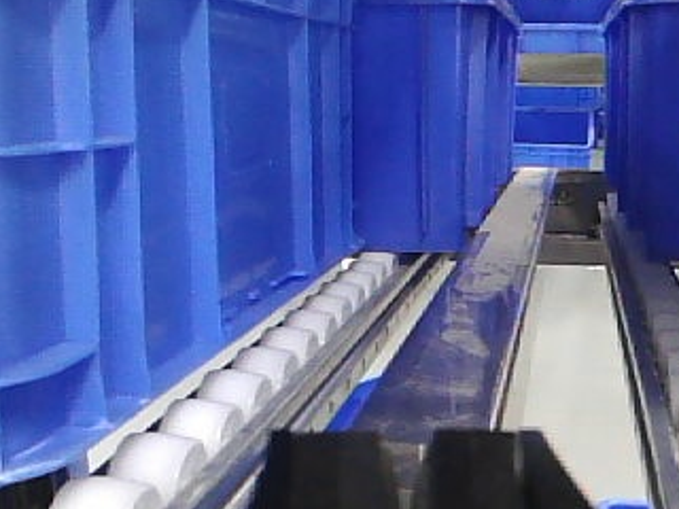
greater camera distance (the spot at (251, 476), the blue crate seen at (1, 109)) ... the spot at (251, 476)
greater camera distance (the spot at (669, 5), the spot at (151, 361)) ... the spot at (669, 5)
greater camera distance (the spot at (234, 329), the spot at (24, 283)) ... the spot at (234, 329)
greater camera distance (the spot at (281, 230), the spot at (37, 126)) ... the spot at (281, 230)
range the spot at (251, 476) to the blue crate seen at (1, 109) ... 14.1 centimeters
